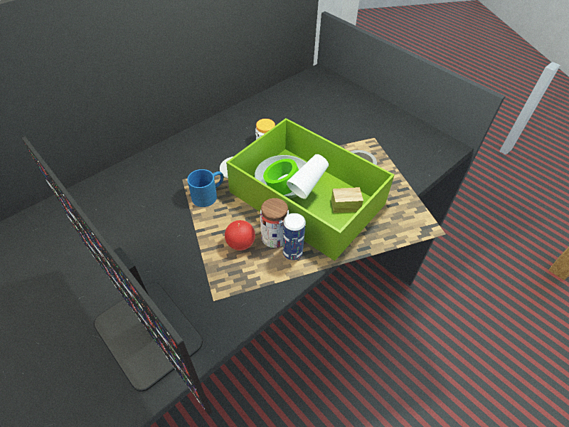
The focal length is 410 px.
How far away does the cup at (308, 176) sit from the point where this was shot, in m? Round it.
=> Roughly 1.08 m
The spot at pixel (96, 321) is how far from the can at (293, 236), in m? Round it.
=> Roughly 0.49 m
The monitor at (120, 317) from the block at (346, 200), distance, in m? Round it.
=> Roughly 0.65 m
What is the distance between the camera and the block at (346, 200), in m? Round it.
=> Roughly 1.15 m
